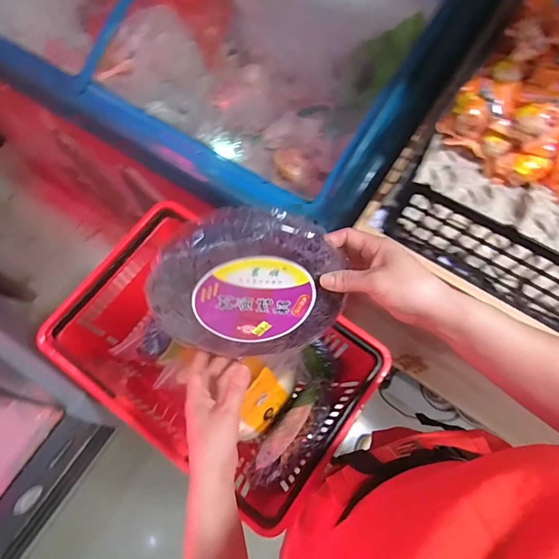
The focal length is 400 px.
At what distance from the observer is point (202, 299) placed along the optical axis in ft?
1.280

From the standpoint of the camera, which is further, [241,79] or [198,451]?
[241,79]

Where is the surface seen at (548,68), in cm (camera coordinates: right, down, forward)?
(35.5, -27.9, 56.0)

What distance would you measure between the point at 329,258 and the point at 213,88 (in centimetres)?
76.3

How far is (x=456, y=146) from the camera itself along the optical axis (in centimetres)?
59.8

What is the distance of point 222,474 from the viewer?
369mm

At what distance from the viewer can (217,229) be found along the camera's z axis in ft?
1.142

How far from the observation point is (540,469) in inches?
9.63

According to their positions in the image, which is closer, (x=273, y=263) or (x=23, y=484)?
(x=273, y=263)

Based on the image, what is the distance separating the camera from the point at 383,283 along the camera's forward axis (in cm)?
37.2

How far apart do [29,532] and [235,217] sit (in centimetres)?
70.4

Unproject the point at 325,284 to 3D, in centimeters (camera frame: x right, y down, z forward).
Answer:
(4.4, 0.5, 39.1)

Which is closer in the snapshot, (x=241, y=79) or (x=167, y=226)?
(x=167, y=226)

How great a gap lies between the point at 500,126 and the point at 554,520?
1.669 feet

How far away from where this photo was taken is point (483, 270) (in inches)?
21.48

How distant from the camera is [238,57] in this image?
1038 millimetres

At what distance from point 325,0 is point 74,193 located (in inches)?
38.91

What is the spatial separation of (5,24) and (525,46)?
1.172 metres

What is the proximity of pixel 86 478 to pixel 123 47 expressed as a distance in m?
1.193

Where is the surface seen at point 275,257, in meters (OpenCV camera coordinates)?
(-0.005, -0.020, 0.365)

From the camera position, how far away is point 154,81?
906mm

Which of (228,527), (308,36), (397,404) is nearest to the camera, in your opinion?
(228,527)

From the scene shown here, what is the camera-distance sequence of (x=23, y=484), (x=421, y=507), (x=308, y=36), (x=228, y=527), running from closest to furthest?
(x=421, y=507)
(x=228, y=527)
(x=23, y=484)
(x=308, y=36)
